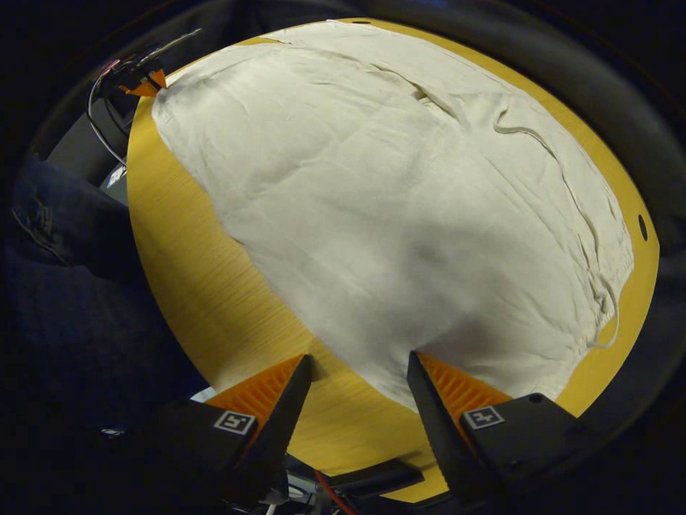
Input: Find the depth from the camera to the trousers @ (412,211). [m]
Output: 0.140 m
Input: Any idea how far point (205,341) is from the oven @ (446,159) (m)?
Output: no oven visible
